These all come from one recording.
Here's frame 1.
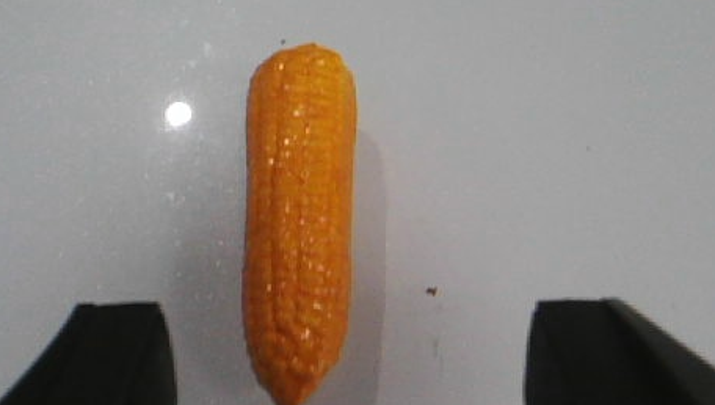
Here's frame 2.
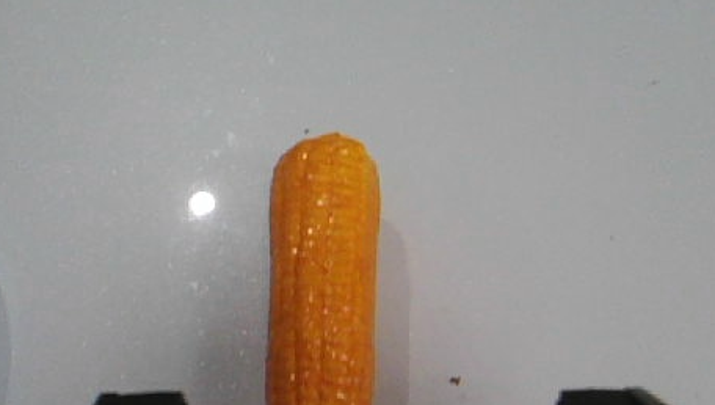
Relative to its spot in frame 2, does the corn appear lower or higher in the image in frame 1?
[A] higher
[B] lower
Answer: A
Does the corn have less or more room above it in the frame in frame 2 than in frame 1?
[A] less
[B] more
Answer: B
